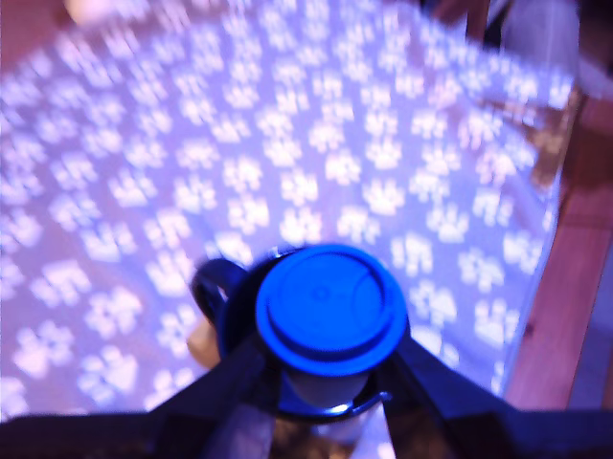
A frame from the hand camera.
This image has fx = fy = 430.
> Looking at this photo, is the point at 143,441 or the point at 454,239 farther from where the picture was taken?
The point at 454,239.
> Determine the distance from the point at 527,274 to the point at 173,220.
Approximately 24.3 cm.
> What's the range from the camera to the point at 464,378?
Approximately 8.8 cm.
> Depth-wise, the point at 173,220 or the point at 504,32: which comes first?
The point at 173,220.
> How far off is the point at 527,274 from whoever took this picture?
Approximately 29.1 cm.
> Compute the depth of the point at 243,396 in camera coordinates.
Approximately 8.5 cm.
> The point at 504,32 is how far from the point at 454,239?
Approximately 25.4 cm.
> Checking: how far is the point at 464,378 from the point at 243,396?
Approximately 4.5 cm.
